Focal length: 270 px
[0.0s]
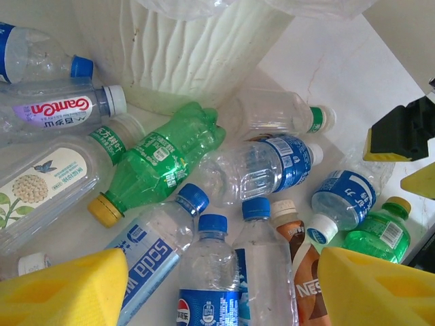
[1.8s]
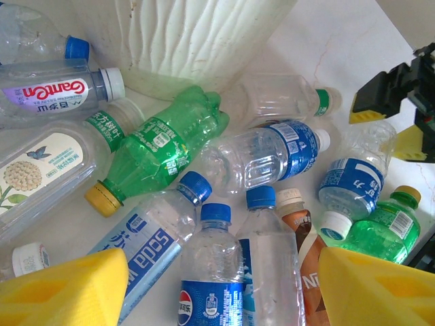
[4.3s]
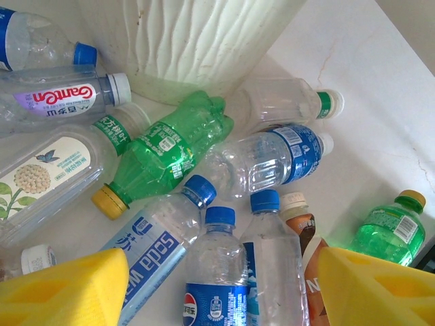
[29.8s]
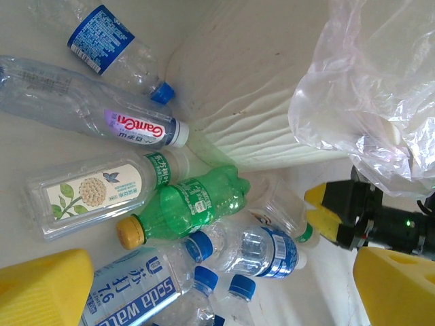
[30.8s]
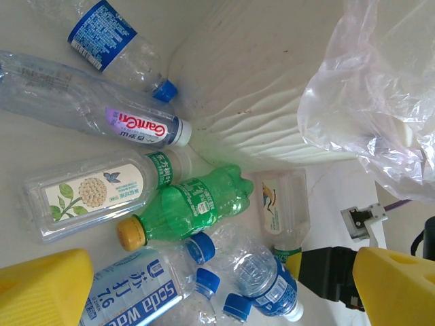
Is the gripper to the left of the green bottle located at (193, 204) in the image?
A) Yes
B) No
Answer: B
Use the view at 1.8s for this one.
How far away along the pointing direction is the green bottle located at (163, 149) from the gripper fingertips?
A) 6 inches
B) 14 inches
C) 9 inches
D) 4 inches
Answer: A
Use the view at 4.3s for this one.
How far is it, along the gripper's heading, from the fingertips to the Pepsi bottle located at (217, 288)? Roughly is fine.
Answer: 3 inches.
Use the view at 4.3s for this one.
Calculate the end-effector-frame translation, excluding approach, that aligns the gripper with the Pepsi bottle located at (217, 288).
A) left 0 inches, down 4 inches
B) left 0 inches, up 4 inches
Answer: A
